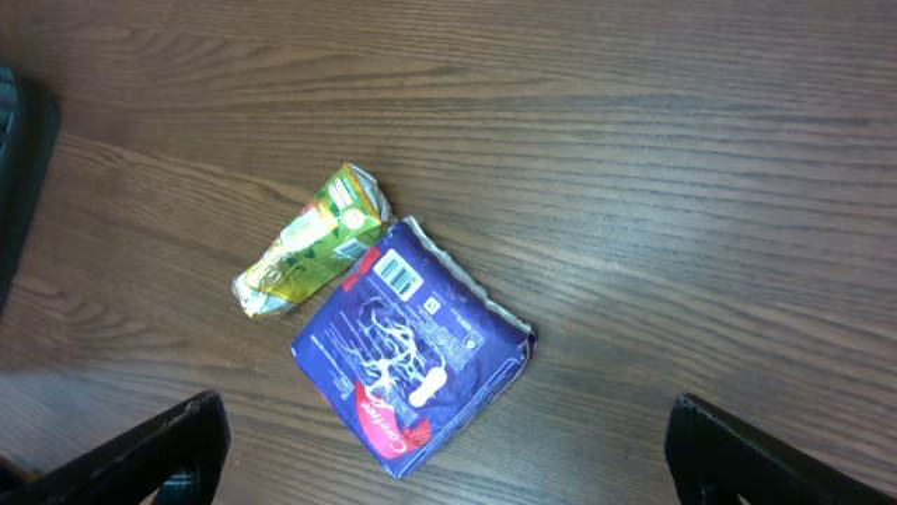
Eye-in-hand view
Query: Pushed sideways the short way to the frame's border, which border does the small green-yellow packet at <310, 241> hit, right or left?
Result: Left.
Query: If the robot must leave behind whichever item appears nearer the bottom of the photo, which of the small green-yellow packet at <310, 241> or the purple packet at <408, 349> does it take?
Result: The small green-yellow packet.
